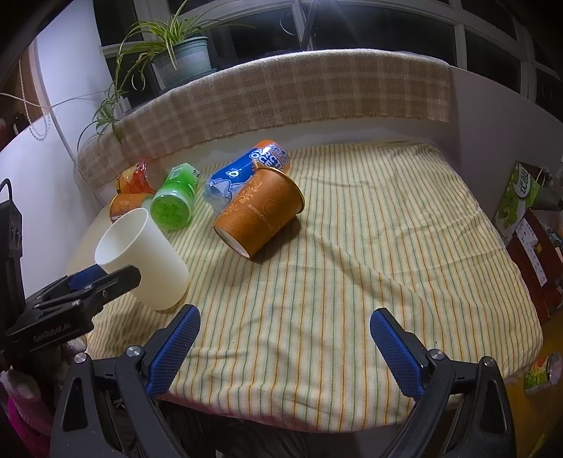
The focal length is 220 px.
Input: Hey, which is nearer the camera, the surface at (387,193) or the surface at (250,309)? Reply in plain English.
Output: Closer: the surface at (250,309)
Input: Hey, which is nearer the camera, the surface at (366,186) or the surface at (198,117)? Reply in plain English.
Output: Closer: the surface at (366,186)
Input: Hey, which is nearer the camera, the surface at (291,94) or the surface at (397,228)? Reply in plain English.
Output: Closer: the surface at (397,228)
Input: distance camera the surface at (456,198)
[meters] Reply in plain English.
Output: Roughly 0.242 m.
Input: What's the 3D distance the surface at (366,186) to the surface at (198,117), in meters? Reply in plain English.
Output: ~0.332 m
Input: What is the Euclidean distance between the surface at (387,193) and the surface at (397,228), in meters? Reply in plain English.
Output: I'd say 0.066 m.
